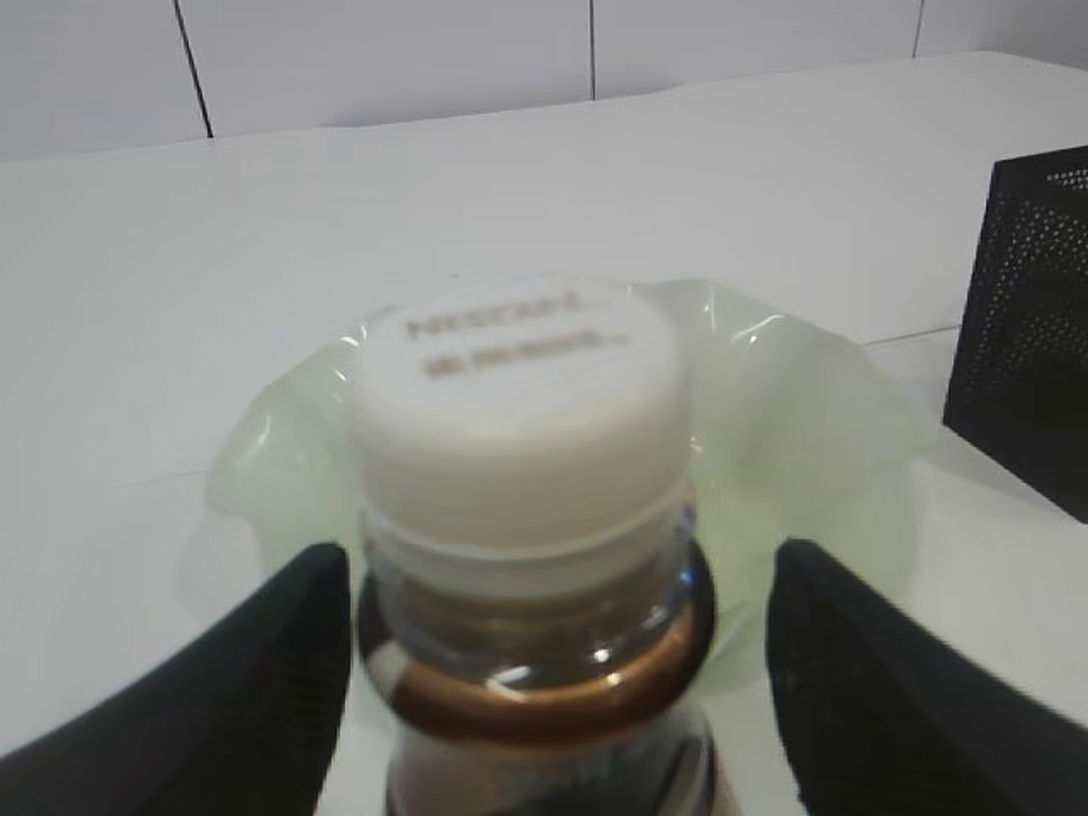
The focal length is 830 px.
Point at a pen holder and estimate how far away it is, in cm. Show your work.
Location: (1017, 390)
Endpoints: (1015, 160), (1015, 473)
Size in the image = 473 − 160 = 313 px
Actual size ≈ 11.3 cm
Depth = focal length × actual size / size in the image = 830 × 11.3 / 313 = 30.0 cm
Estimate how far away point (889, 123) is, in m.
0.739
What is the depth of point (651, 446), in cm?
6.9
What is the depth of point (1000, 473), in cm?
31.5
